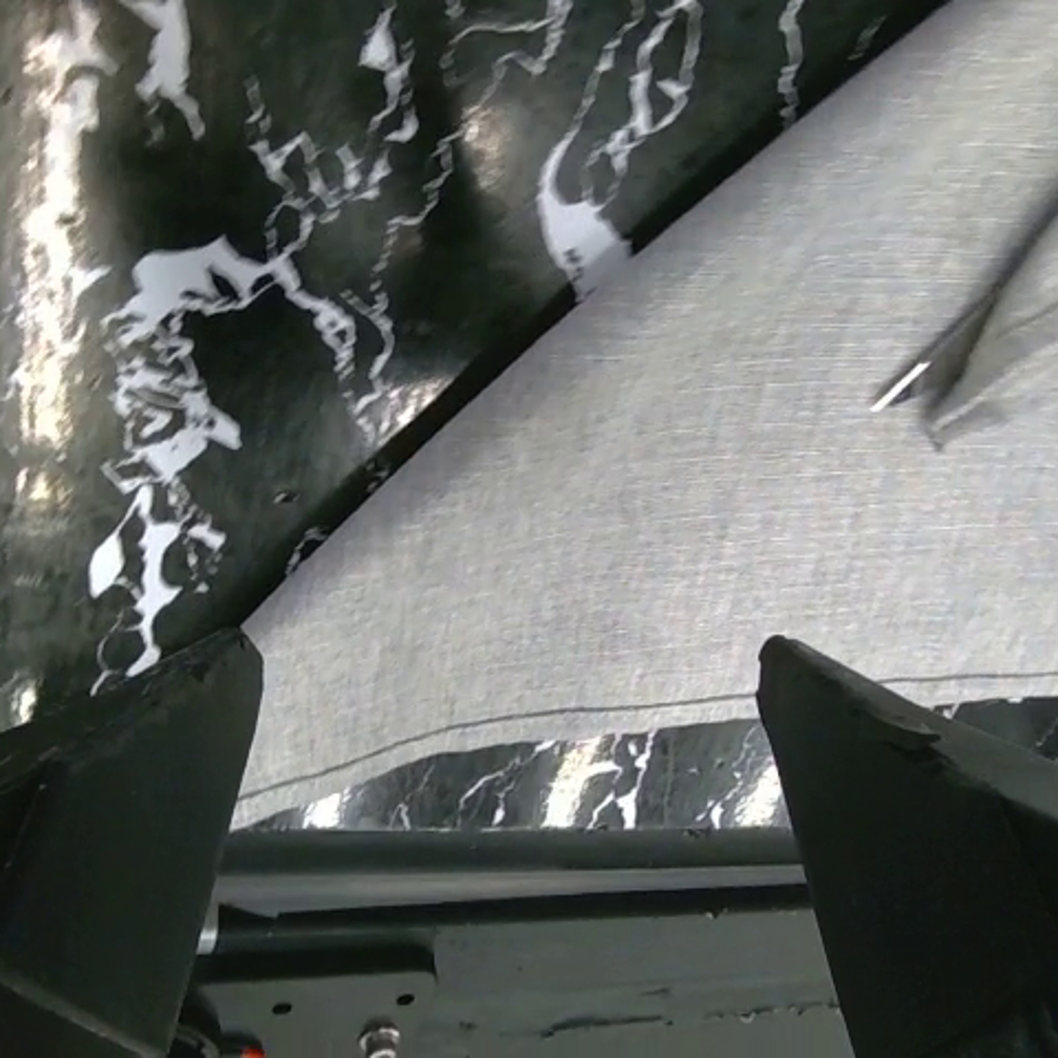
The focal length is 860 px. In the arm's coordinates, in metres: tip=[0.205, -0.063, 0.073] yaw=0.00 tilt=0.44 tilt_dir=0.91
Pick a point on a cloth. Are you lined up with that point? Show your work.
Cloth: at (677, 486)
Spot straight below the gripper: (444, 493)
Gap right in the image: about 0.061 m
Gap up in the image: about -0.007 m
Image right, in the arm's axes = (cos(yaw), sin(yaw)) = (cos(0.00), sin(0.00)) = (1.000, 0.000)
Image up, in the arm's axes = (-sin(yaw), cos(yaw)) = (0.000, 1.000)
Move = gap right * image right + gap up * image up = 0.061 * (1.000, 0.000) + (-0.007) * (0.000, 1.000) = (0.061, -0.007) m
New position = tip + move = (0.205, -0.063) + (0.061, -0.007) = (0.266, -0.070) m
Length of the move = sqrt(0.061^2 + (-0.007)^2) = 0.061 m
Lined up (within 0.02 m)? 0.061 >= 0.02, so no
